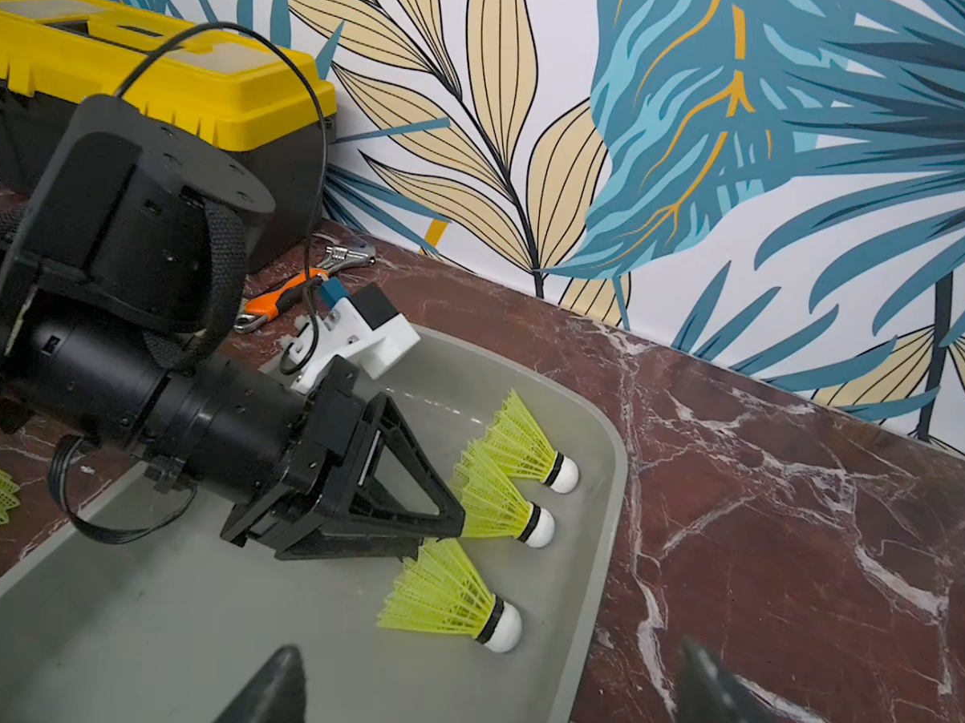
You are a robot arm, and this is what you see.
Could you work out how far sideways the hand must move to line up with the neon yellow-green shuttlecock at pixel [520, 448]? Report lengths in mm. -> 20 to the right
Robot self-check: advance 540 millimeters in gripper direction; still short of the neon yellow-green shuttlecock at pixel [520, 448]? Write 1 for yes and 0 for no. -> 0
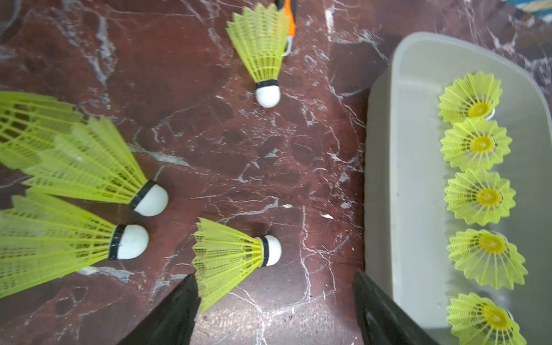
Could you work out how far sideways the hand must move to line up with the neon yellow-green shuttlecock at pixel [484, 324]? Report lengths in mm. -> 254 to the right
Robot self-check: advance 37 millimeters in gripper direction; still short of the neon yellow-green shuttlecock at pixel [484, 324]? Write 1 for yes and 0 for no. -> 1
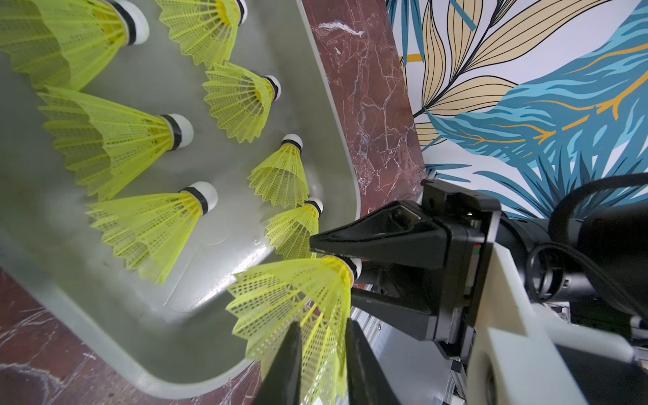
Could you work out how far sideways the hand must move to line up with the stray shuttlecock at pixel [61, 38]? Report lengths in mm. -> 144 to the left
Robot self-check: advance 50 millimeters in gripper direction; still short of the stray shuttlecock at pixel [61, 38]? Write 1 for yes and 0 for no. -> 1
